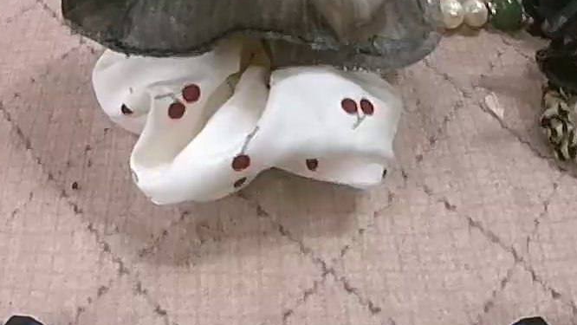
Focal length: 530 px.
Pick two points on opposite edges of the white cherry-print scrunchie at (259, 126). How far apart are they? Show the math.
True span ~ 6.0 cm
Opposite edges: (126, 129), (401, 108)
Span in pixels = sqrt((401 - 126)**2 + (129 - 108)**2) = 276 px
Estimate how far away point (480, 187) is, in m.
0.125
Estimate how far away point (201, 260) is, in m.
0.115
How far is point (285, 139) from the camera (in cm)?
10.0
